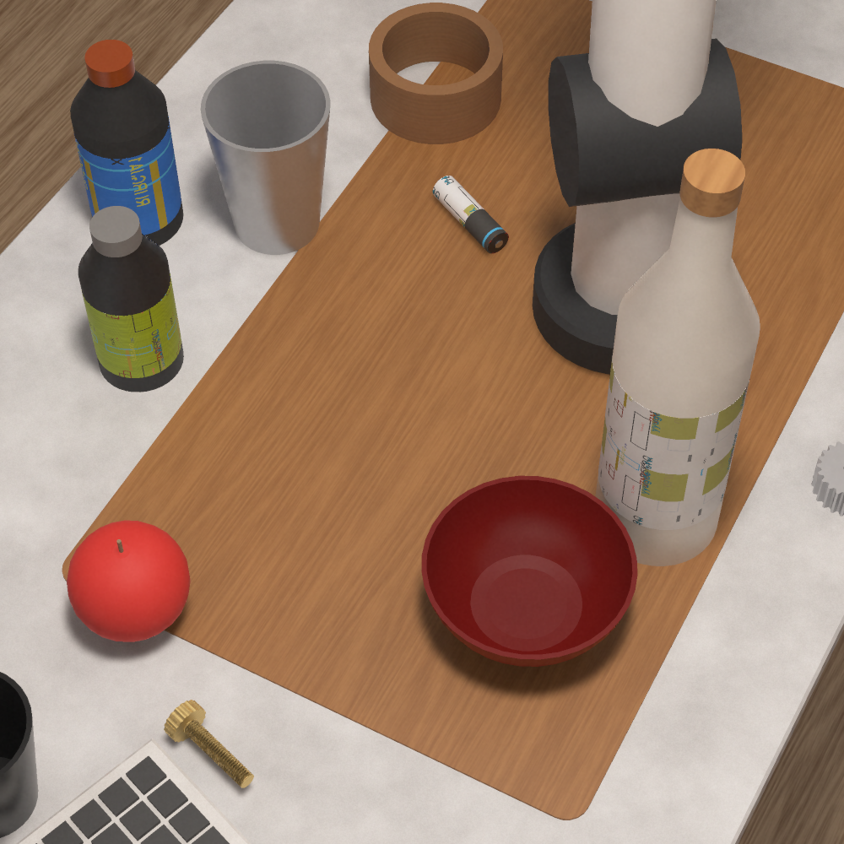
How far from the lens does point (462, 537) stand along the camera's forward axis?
3.685 ft

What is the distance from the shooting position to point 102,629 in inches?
42.33

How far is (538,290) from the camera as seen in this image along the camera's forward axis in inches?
48.23

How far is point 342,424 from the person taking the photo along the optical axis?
120.2 cm

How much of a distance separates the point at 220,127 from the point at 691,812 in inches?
21.16

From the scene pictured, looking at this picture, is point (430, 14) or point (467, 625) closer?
point (467, 625)

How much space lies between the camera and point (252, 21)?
1.429m

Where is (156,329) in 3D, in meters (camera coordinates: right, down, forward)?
(-0.166, -0.058, 1.180)

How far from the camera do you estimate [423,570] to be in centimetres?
108.3

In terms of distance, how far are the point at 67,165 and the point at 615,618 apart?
1.752m

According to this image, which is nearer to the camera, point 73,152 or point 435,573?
point 435,573

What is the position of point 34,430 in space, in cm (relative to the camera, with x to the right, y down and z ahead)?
(-24.7, 0.6, 120.3)

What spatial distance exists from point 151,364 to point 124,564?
17.9 cm

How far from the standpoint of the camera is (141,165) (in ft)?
4.036

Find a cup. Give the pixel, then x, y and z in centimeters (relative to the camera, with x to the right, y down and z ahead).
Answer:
[273, 177], at (-9.6, -15.7, 121.4)

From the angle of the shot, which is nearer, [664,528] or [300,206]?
[664,528]

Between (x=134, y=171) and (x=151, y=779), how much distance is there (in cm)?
40.9

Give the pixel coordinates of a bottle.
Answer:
(127, 142)

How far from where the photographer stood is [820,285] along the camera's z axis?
1.269 metres
